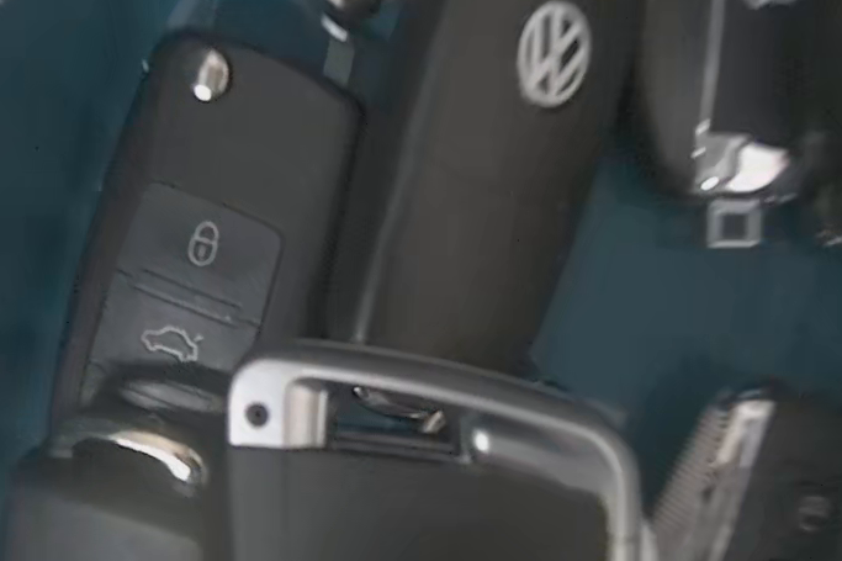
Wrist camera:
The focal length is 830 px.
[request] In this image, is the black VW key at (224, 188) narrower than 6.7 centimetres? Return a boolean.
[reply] True
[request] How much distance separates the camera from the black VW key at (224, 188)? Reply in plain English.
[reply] Looks like 11.8 centimetres.
